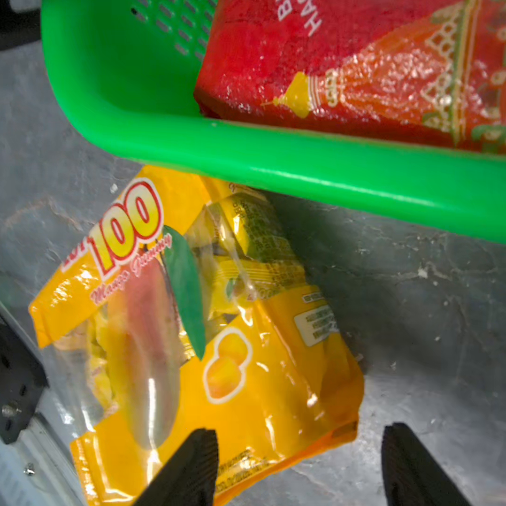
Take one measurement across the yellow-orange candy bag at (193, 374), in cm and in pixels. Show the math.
Actual size ≈ 14.5 cm
Edge pixels: (111, 205), (247, 486)
Size in pixels = √((247 - 111)² + (486 - 205)²) = 312 px
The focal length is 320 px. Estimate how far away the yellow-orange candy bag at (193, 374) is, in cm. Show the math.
Depth = focal length · actual size / size in pixels = 320 · 14.5 / 312 = 14.9 cm
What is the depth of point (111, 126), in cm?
12.6
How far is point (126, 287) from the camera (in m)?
0.164
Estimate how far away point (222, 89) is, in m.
0.148
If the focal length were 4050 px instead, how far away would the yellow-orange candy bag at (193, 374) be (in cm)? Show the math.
Depth = focal length · actual size / size in pixels = 4050 · 14.5 / 312 = 188.2 cm
